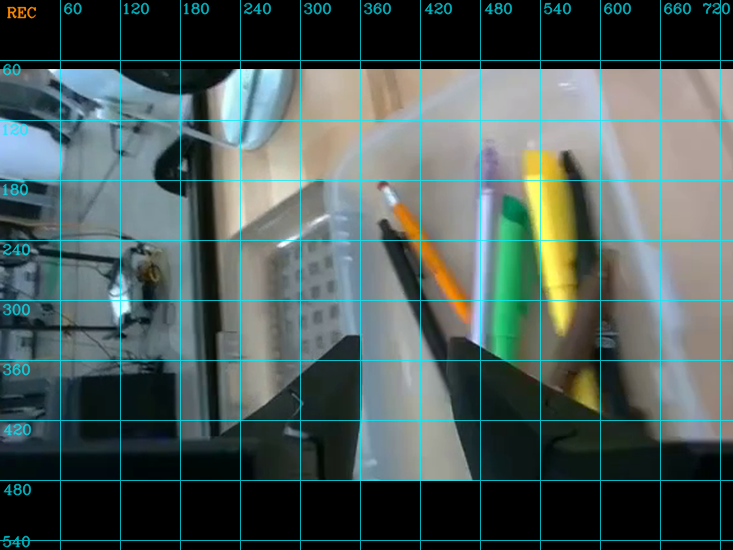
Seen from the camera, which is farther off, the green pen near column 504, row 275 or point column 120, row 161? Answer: point column 120, row 161
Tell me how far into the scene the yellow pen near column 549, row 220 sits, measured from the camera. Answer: about 0.168 metres
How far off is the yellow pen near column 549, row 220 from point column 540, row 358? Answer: about 0.058 metres
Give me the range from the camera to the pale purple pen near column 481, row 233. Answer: about 0.188 metres
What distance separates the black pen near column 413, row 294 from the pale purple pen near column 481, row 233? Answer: about 0.047 metres
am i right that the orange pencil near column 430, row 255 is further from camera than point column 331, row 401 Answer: yes
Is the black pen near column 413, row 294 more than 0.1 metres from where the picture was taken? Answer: yes
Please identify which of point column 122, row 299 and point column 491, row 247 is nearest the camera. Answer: point column 491, row 247
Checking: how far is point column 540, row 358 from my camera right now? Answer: about 0.175 metres
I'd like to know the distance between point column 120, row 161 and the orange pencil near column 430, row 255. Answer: about 4.424 metres
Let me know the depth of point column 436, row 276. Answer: about 0.206 metres
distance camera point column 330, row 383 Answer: about 0.076 metres
